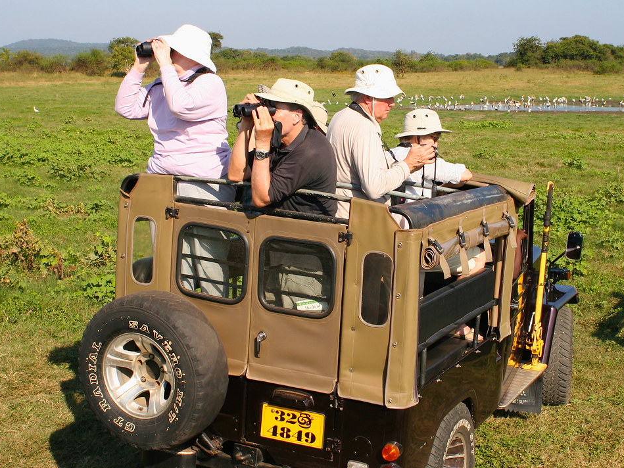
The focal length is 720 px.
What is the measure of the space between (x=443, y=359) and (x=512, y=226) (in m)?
1.01

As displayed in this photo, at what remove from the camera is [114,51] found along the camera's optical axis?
63.7m

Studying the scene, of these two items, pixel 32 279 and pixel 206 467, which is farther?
pixel 32 279

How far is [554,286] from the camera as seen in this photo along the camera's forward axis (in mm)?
5575

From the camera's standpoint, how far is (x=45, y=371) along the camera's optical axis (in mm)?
5630

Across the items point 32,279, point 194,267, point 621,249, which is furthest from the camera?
point 621,249

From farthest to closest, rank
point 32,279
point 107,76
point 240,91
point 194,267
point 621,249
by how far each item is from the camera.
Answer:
point 107,76
point 240,91
point 621,249
point 32,279
point 194,267

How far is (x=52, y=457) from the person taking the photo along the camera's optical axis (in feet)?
14.8

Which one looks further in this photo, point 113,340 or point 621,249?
point 621,249

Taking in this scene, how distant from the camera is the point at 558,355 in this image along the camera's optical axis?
5361 mm

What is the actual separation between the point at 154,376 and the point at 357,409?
3.31ft

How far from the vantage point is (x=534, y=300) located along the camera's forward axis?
520 cm

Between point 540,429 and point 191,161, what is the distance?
9.99 feet

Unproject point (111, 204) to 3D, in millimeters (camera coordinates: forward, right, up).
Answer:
(11142, -3093, 462)

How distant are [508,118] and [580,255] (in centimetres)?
2713

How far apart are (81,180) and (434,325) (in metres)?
11.3

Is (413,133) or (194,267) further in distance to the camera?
(413,133)

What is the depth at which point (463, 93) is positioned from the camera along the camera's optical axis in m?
48.0

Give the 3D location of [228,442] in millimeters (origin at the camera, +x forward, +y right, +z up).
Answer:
(3583, -415, -1037)

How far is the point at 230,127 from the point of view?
75.2 ft

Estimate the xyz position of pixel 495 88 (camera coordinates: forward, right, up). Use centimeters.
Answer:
(5087, 1297, 1030)

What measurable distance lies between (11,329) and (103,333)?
3.35 meters

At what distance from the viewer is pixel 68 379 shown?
18.1ft
